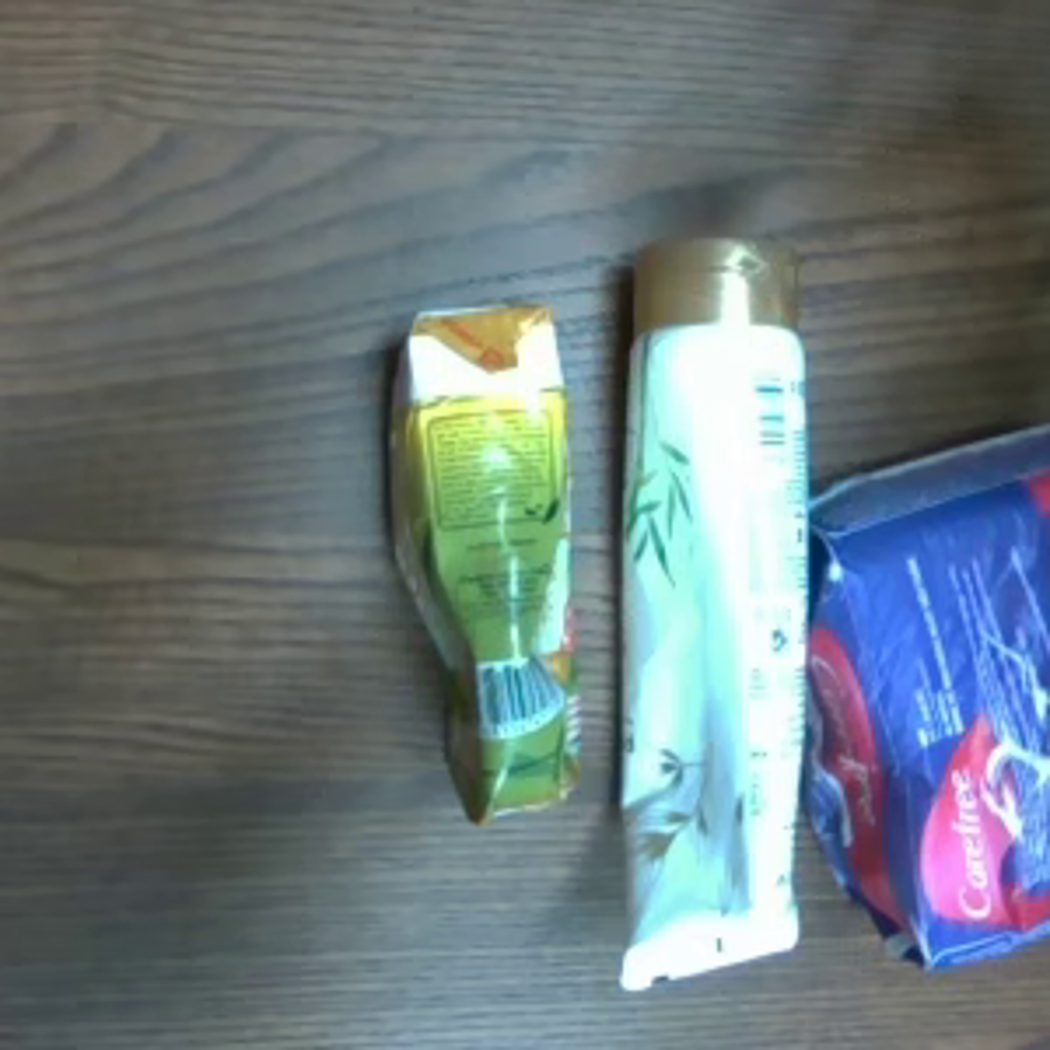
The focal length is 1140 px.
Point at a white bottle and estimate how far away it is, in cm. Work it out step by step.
Location: (715, 414)
Edges: (714, 239), (714, 967)
Apparent span = 967 - 239 = 728 px
Actual span: about 19.6 cm
Depth = focal length * actual span / apparent span = 1140 * 19.6 / 728 = 30.7 cm
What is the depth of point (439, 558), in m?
0.29
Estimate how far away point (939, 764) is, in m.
0.30
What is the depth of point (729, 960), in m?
0.30
